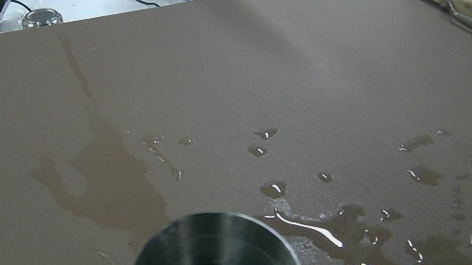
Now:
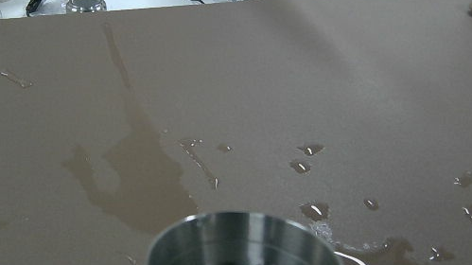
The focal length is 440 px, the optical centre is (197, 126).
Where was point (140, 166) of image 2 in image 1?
[106, 167]
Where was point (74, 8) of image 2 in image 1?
[30, 24]
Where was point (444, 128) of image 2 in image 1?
[388, 100]
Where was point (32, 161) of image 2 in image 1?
[0, 175]
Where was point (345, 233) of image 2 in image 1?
[302, 206]
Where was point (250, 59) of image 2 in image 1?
[204, 55]
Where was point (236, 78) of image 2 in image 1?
[191, 74]
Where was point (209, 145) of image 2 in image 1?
[170, 140]
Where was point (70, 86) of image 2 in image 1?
[31, 99]
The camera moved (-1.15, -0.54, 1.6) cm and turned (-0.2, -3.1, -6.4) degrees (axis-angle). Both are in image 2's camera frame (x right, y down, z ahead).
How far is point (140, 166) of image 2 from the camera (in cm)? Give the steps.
In image 1: (106, 167)
Lens distortion: small
With the camera's turn undone = (106, 167) rotated by (0.2, 3.1, 6.4) degrees = (127, 156)
Shift in x = 127 - 140 = -13 px
Pixels from centre = 127 - 197 = -70 px
Depth = (focal length * move right - pixels from centre * move ahead) / shift = (440 * (-1.15) - (-70) * 1.6) / (-13) = (-506 - (-112)) / (-13) = -394 / (-13) = 30.3 cm
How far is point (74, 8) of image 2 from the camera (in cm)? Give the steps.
In image 1: (30, 24)
Lens distortion: small
With the camera's turn undone = (30, 24) rotated by (0.2, 3.1, 6.4) degrees = (69, 8)
Shift in x = 69 - 74 = -5 px, too small to triangulate
Depth ≈ 61.2 cm
